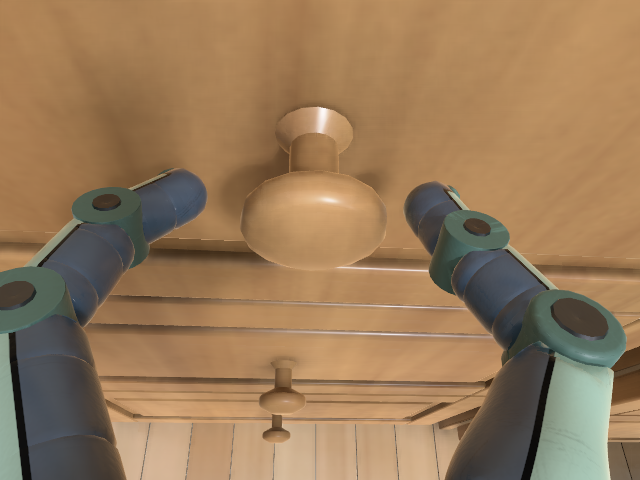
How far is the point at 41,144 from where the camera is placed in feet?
0.355

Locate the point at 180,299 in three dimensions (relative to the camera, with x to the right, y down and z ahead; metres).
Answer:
(-0.062, 0.026, 0.200)

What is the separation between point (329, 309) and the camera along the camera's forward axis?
0.207 m

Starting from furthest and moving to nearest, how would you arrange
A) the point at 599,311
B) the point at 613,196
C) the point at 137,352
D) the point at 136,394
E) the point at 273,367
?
the point at 136,394 → the point at 273,367 → the point at 137,352 → the point at 613,196 → the point at 599,311

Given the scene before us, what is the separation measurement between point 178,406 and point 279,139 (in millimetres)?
431

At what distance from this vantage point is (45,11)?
0.255ft

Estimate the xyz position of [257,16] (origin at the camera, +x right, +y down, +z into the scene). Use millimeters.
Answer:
(-11, -39, 79)

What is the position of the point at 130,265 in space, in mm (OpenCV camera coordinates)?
(-33, 4, 78)

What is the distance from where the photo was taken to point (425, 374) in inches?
13.15

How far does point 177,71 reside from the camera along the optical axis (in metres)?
0.089

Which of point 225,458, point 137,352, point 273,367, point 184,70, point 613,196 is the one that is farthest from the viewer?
point 225,458

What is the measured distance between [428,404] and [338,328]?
0.906 feet

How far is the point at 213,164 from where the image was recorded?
0.115 meters

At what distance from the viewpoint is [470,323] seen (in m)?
0.226

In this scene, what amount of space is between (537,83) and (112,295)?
0.180m

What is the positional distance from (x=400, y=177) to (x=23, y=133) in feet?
0.301

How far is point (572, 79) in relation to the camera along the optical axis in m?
0.091

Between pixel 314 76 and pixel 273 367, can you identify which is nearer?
pixel 314 76

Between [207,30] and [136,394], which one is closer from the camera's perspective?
[207,30]

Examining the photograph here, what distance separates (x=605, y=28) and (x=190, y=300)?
0.174 metres

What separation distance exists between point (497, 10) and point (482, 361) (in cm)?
26.3

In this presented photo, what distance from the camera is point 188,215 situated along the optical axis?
84 mm

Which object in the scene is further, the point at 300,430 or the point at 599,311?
the point at 300,430
